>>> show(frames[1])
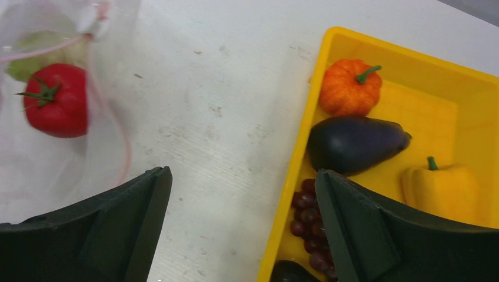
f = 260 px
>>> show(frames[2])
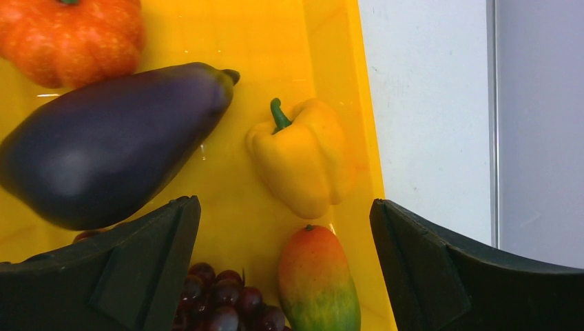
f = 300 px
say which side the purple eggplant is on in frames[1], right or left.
right
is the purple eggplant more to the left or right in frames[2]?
left
